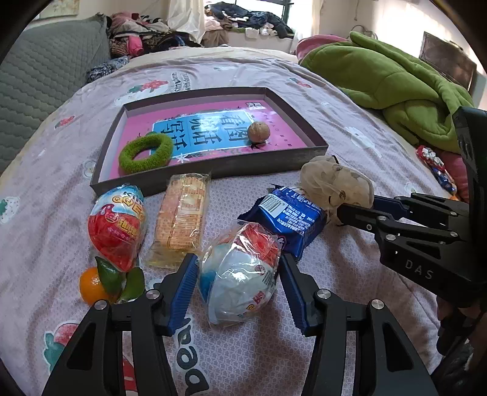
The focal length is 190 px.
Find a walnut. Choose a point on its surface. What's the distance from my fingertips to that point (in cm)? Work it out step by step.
Where the fingertips would meet: pixel (240, 257), depth ~ 13.1 cm
Walnut: pixel (259, 132), depth ~ 23.7 cm
Forward = object depth - fingertip depth = 23.7 - 13.1 = 10.6 cm
Right of the fingertips ~ 2.5 cm
Down from the fingertips ~ -13.8 cm
Distance = sqrt(forward**2 + right**2 + down**2) = sqrt(10.6**2 + 2.5**2 + (-13.8)**2) = 17.6 cm
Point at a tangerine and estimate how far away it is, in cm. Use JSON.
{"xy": [91, 286], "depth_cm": 10.3}
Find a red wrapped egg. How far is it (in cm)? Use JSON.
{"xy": [117, 225], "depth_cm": 11.9}
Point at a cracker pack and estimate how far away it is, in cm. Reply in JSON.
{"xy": [181, 219], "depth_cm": 14.7}
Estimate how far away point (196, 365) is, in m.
0.093
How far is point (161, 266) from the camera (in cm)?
13.9
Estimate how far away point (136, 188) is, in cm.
15.5
